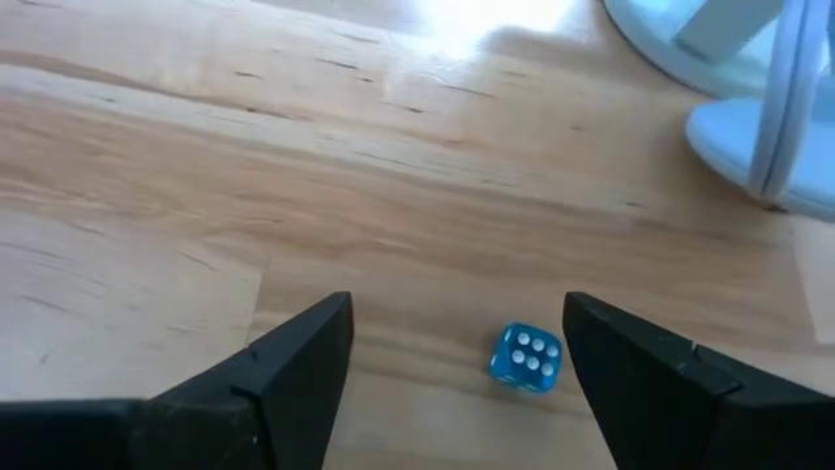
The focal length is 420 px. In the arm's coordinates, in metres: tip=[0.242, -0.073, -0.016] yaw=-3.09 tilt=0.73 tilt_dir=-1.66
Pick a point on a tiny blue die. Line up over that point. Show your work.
Tiny blue die: at (526, 357)
Going straight down, the gripper lands at: (461, 310)
Error right in the picture ≈ 0.015 m
Error up in the picture ≈ -0.013 m
Picture right, in the arm's axes = (cos(yaw), sin(yaw)) = (cos(-3.09), sin(-3.09)) = (-0.999, -0.052)
Picture up, in the arm's axes = (-sin(yaw), cos(yaw)) = (0.052, -0.999)
Move = error right · picture right + error up · picture up = 0.015 · (-0.999, -0.052) + (-0.013) · (0.052, -0.999) = (-0.016, 0.012) m
New position = tip + move = (0.242, -0.073) + (-0.016, 0.012) = (0.226, -0.061) m
Distance to move = √((-0.016)² + 0.012²) = 0.02000 m
Already lined up (within 0.02 m)? 0.02000 ≥ 0.02, so no
